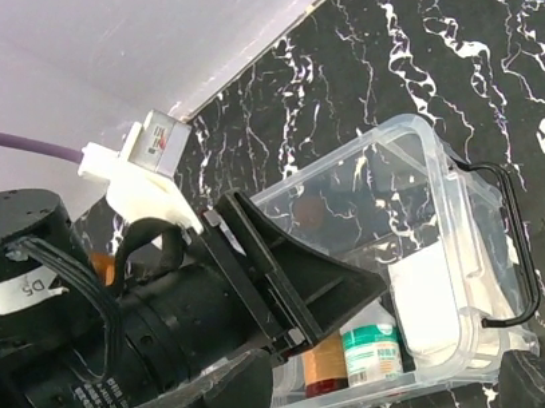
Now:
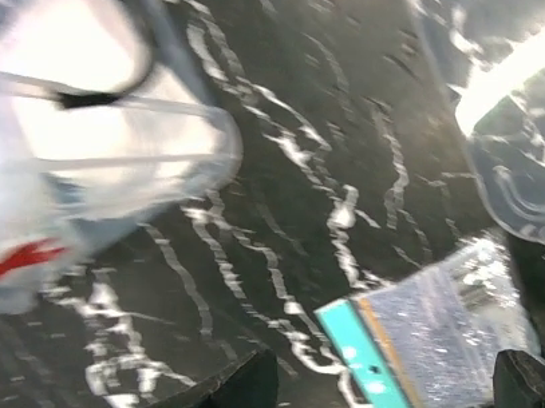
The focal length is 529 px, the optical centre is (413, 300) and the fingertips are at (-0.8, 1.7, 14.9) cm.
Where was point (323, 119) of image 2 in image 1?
out of view
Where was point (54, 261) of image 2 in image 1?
[376, 395]
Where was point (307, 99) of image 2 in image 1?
out of view
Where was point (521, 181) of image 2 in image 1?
out of view
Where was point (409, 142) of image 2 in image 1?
out of view
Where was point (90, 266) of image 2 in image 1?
[397, 405]
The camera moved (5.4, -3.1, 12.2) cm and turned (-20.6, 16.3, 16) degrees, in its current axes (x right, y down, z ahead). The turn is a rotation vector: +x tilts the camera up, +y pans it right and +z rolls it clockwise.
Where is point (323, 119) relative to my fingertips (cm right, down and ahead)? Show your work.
In image 1: out of view, so can't triangulate
Depth by eye: about 24.0 cm
Right of the camera = (x - centre x) * depth / focal length = (323 - 413) * 24.0 / 529 = -4.1 cm
Down from the camera = (y - centre y) * depth / focal length = (119 - 300) * 24.0 / 529 = -8.2 cm
From the fingertips = (right, down, depth) - fingertips = (-4.1, -8.2, 24.0) - (-0.8, 1.7, 14.9) = (-3.3, -9.9, 9.1) cm
Is that point where the fingertips would close? no
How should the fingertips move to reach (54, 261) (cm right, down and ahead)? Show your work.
In image 1: (376, 395)
Lens distortion: small
With the camera's turn undone = (376, 395) rotated by (20.6, -16.3, -16) degrees = (221, 233)
Shift in x = 221 - 54 = 167 px
Pixels from centre = 221 - 413 = -192 px
Depth = (focal length * move right - pixels from centre * move ahead) / shift = (529 * 5.4 - (-192) * 12.2) / 167 = (2856.6 - (-2342.4)) / 167 = 5199 / 167 = 31.1 cm
Right of the camera: about -21.4 cm
Down from the camera: about -2.3 cm
From the fingertips = (right, down, depth) - fingertips = (-21.4, -2.3, 31.1) - (-0.8, 1.7, 14.9) = (-20.6, -4.0, 16.2) cm
Is that point where the fingertips would close? no
